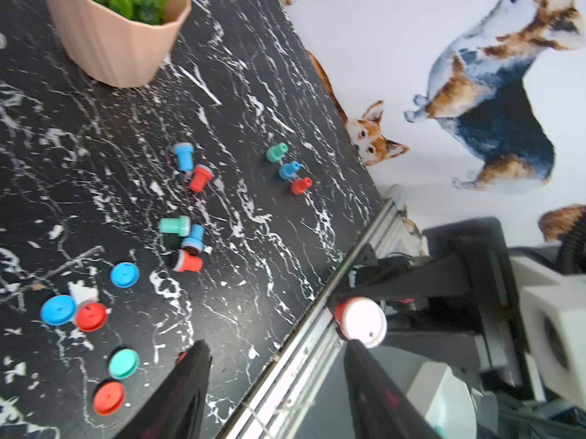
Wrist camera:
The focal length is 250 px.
Would the beige pot at (117, 48) be left of centre in a horizontally flipped copy of this image?
Options: no | yes
no
To tow the red cap at (91, 319) toward the nearer side edge of the picture, do you pull it left?
Options: yes | no
yes
